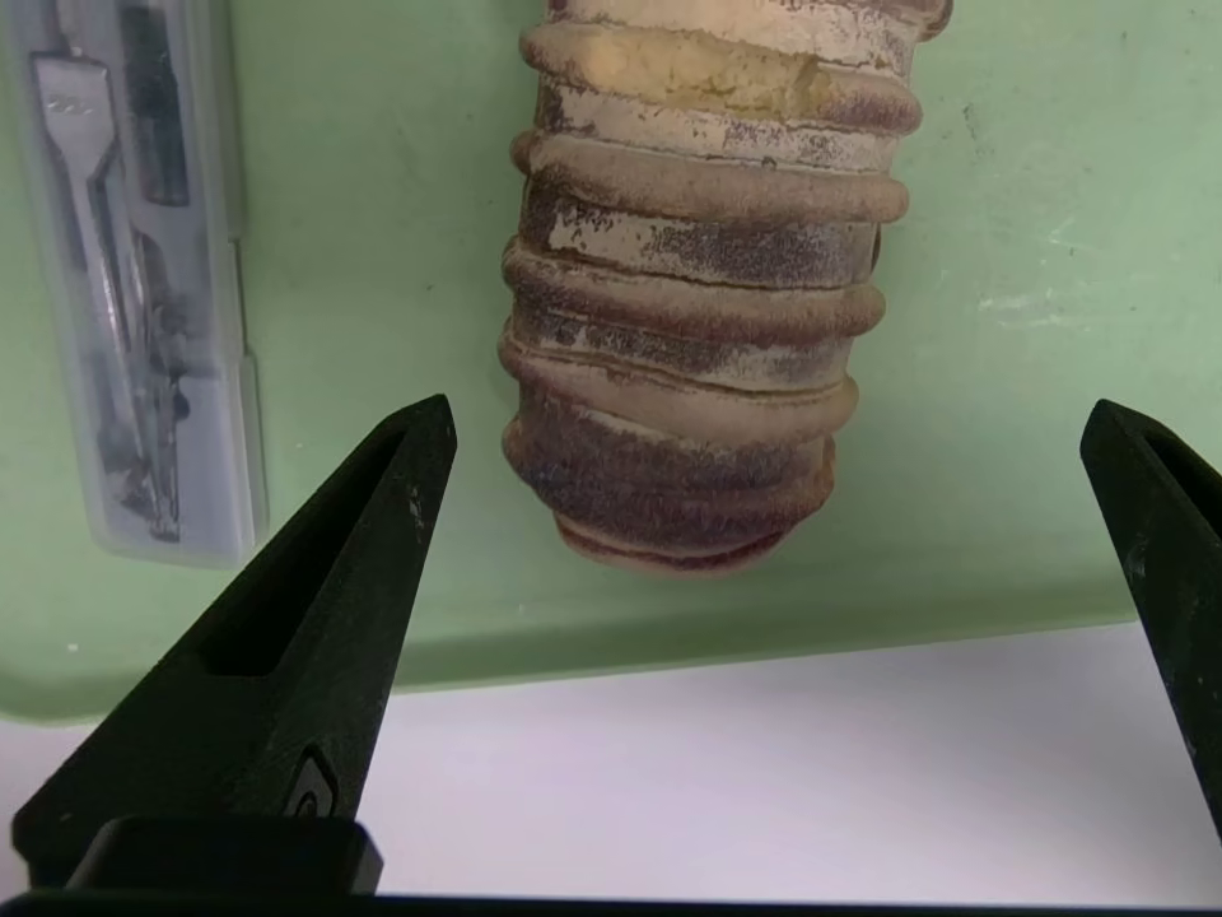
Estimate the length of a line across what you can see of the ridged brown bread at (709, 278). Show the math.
True size ≈ 6.6 cm
Edge pixels: (502, 261), (880, 292)
Size in the image = √((880 − 502)² + (292 − 261)²) = 379 px
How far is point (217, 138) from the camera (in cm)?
15.6
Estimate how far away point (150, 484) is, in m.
0.182
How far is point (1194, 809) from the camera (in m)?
0.234
